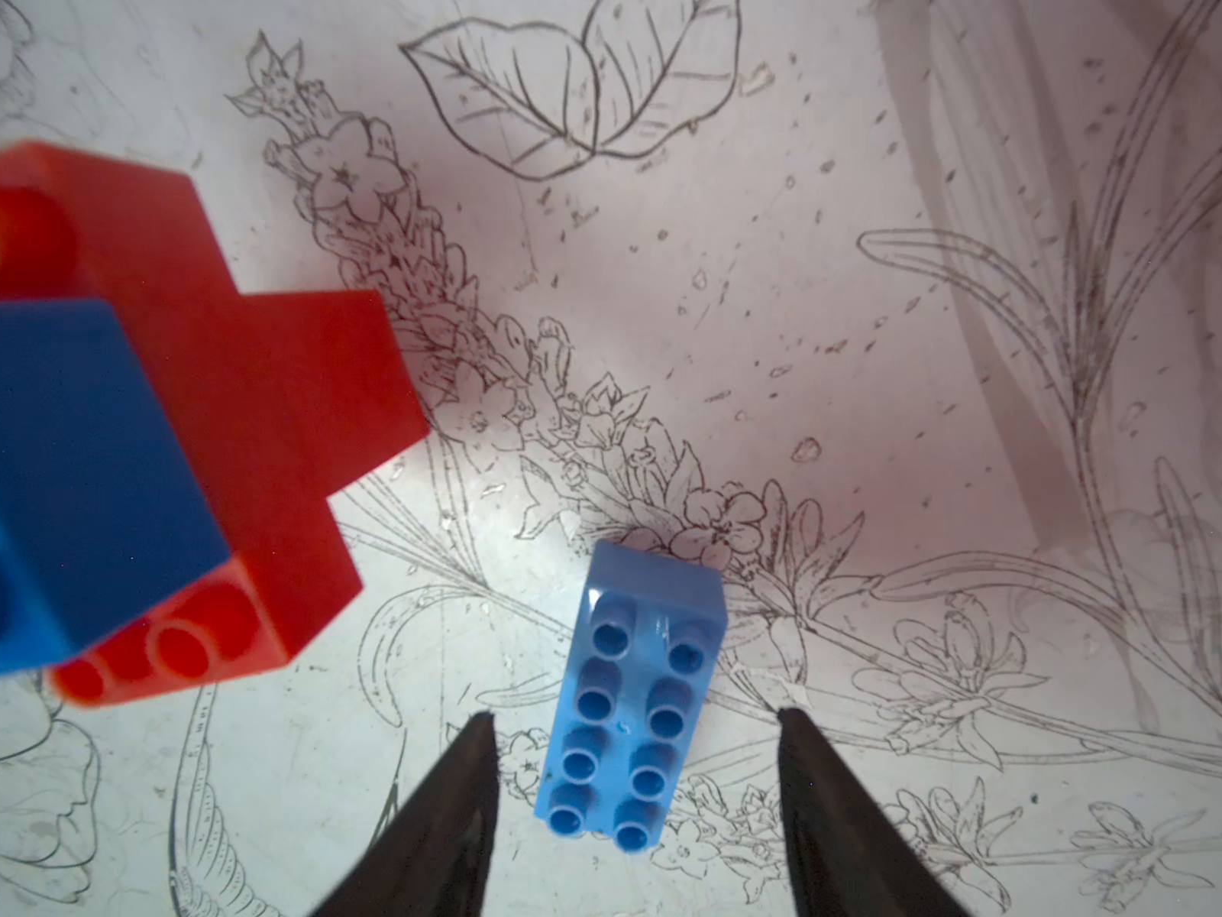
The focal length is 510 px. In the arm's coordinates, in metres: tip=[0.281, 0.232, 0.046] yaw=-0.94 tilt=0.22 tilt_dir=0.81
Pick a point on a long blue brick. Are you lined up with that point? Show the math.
Long blue brick: pixel (634, 708)
Going straight down, the gripper lands at: (645, 678)
Offset right in the image ≈ -0.003 m
Offset up in the image ≈ -0.007 m
Image right, in the arm's axes = (cos(yaw), sin(yaw)) = (cos(-0.94), sin(-0.94)) = (0.590, -0.808)
Image up, in the arm's axes = (-sin(yaw), cos(yaw)) = (0.808, 0.590)
Move = offset right × image right + offset up × image up = -0.003 × (0.590, -0.808) + (-0.007) × (0.808, 0.590) = (-0.007, -0.002) m
Target = tip + move = (0.281, 0.232) + (-0.007, -0.002) = (0.274, 0.230) m
Length of the move = √((-0.007)² + (-0.002)²) = 0.007 m
Lined up (within 0.02 m)? 0.007 < 0.02, so yes
